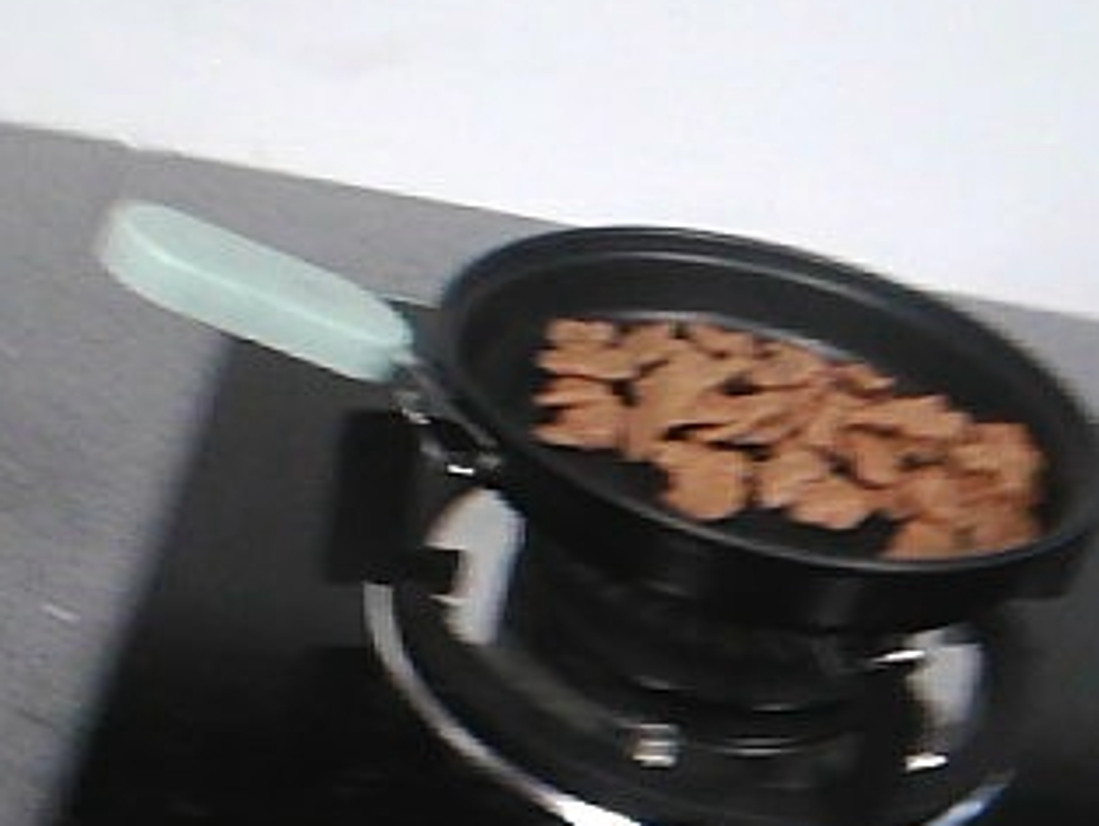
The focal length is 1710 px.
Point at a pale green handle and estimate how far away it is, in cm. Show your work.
Location: (204, 274)
Edge pixels: (104, 232), (409, 354)
Span in the image = √((409 - 104)² + (354 - 232)²) = 328 px
Actual span ≈ 6.5 cm
Distance from the camera = focal length · actual span / span in the image = 1710 · 6.5 / 328 = 33.9 cm
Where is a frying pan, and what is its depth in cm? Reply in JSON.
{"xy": [460, 372], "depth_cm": 38.7}
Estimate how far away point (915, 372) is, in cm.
47.2
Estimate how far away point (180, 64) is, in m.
0.651
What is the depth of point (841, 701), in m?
0.423
